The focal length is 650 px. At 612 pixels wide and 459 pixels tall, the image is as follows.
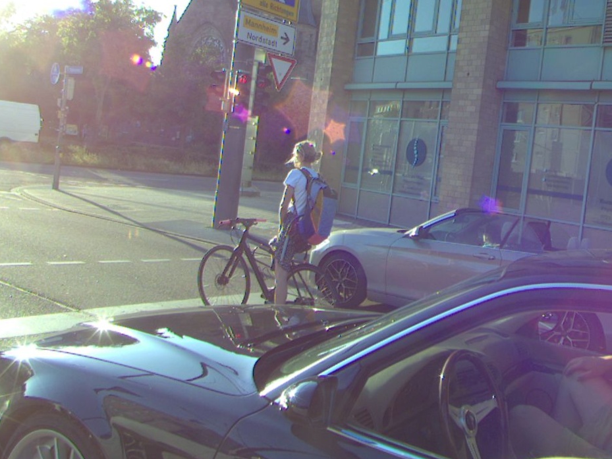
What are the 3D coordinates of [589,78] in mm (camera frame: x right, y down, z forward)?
(5842, -2978, 12658)

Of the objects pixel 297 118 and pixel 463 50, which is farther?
pixel 297 118

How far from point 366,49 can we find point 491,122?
6.05 m

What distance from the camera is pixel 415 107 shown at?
717 inches

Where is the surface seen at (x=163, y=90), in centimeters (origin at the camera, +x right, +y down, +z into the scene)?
(-1195, -1143, 5657)

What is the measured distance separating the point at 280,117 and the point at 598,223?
5236 cm

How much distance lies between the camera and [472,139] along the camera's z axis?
45.8ft

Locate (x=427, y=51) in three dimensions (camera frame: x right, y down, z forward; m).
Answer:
(3.69, -5.21, 19.18)

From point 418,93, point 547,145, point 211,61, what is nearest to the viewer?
point 547,145

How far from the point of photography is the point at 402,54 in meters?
19.1

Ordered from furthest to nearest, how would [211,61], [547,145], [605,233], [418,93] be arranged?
[211,61], [418,93], [547,145], [605,233]

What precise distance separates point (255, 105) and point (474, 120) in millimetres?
11089

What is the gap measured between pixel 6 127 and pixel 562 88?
32.4m

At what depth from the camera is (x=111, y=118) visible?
77.4 metres

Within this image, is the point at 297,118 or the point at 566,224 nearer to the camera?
the point at 566,224

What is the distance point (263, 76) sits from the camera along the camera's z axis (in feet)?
76.5

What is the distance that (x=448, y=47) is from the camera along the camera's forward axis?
50.8 ft

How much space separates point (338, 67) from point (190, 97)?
39.4m

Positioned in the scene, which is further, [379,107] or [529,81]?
[379,107]

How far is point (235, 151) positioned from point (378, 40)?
55977 mm

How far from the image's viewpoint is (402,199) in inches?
659

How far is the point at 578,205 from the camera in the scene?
12.9 meters

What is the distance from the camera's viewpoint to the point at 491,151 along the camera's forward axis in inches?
561
